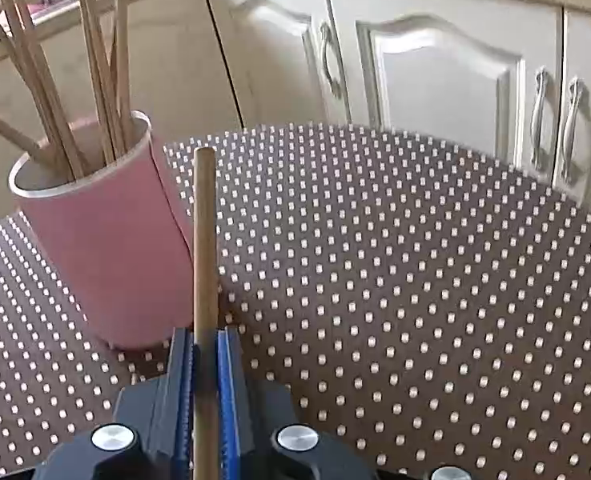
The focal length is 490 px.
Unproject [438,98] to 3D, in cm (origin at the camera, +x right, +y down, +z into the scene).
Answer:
(22.3, -20.9, 70.7)

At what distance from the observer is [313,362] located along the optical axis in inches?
9.63

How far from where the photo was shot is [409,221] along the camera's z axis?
1.031 ft

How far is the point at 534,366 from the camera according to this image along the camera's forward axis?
21.7cm

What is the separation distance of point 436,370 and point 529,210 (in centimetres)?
13.9

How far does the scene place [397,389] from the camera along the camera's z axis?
0.224 meters

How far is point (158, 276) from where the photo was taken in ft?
0.814

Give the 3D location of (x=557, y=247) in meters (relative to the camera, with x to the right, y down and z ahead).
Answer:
(0.162, 0.006, 0.270)

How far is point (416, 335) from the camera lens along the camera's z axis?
0.808ft

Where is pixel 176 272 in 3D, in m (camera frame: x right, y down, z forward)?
(-0.063, 0.017, 0.256)

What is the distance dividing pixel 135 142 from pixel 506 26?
1.649ft

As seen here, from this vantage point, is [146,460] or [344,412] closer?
[146,460]

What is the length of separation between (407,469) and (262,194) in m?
0.231

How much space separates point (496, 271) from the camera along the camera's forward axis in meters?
0.267

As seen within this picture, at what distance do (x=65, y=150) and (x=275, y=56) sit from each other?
0.808 metres

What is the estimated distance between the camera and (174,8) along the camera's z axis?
0.986 m

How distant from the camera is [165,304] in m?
0.258

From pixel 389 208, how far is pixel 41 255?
26.7cm

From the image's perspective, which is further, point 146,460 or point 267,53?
point 267,53

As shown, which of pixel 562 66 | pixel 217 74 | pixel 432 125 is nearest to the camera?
pixel 562 66

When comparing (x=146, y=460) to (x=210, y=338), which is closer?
(x=146, y=460)

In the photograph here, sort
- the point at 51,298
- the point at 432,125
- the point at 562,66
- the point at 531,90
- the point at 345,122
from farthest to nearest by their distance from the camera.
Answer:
the point at 345,122 > the point at 432,125 > the point at 531,90 > the point at 562,66 > the point at 51,298

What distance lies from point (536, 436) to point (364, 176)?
0.737ft
